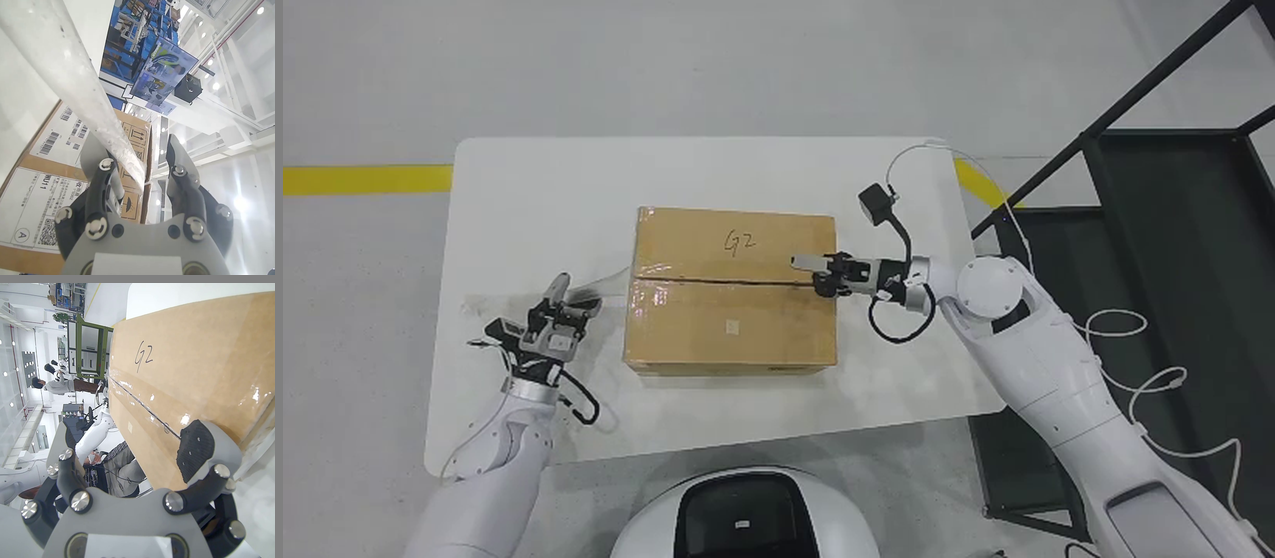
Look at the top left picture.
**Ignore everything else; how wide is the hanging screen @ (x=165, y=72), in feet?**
Approximately 2.5 ft.

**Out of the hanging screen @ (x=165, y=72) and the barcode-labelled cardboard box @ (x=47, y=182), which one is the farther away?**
The hanging screen.

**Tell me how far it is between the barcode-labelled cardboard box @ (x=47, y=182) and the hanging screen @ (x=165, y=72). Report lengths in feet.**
Approximately 9.0 ft.

